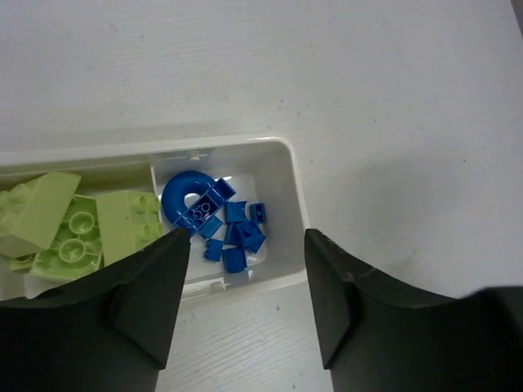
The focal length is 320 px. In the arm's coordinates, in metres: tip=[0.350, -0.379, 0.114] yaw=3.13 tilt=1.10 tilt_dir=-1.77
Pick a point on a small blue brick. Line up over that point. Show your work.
Small blue brick: at (215, 245)
Where the gripper would land: (212, 244)
Offset right in the image ≈ 0.002 m
Offset up in the image ≈ 0.000 m
Image right, in the arm's axes = (cos(yaw), sin(yaw)) = (cos(3.13), sin(3.13)) = (-1.000, 0.012)
Image up, in the arm's axes = (-sin(yaw), cos(yaw)) = (-0.012, -1.000)
Move = offset right × image right + offset up × image up = 0.002 × (-1.000, 0.012) + 0.000 × (-0.012, -1.000) = (-0.002, 0.000) m
Goal = tip + move = (0.350, -0.379) + (-0.002, 0.000) = (0.348, -0.379) m
Length of the move = √((-0.002)² + 0.000²) = 0.002 m
Lined up before moving (within 0.02 m)? 0.002 < 0.02, so yes
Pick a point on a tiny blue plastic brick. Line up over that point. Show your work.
Tiny blue plastic brick: at (234, 259)
Where the gripper would land: (212, 244)
Offset right in the image ≈ 0.017 m
Offset up in the image ≈ -0.011 m
Image right, in the arm's axes = (cos(yaw), sin(yaw)) = (cos(3.13), sin(3.13)) = (-1.000, 0.012)
Image up, in the arm's axes = (-sin(yaw), cos(yaw)) = (-0.012, -1.000)
Move = offset right × image right + offset up × image up = 0.017 × (-1.000, 0.012) + (-0.011) × (-0.012, -1.000) = (-0.017, 0.011) m
Goal = tip + move = (0.350, -0.379) + (-0.017, 0.011) = (0.333, -0.368) m
Length of the move = √((-0.017)² + 0.011²) = 0.02025 m
Lined up before moving (within 0.02 m)? 0.02025 ≥ 0.02, so no
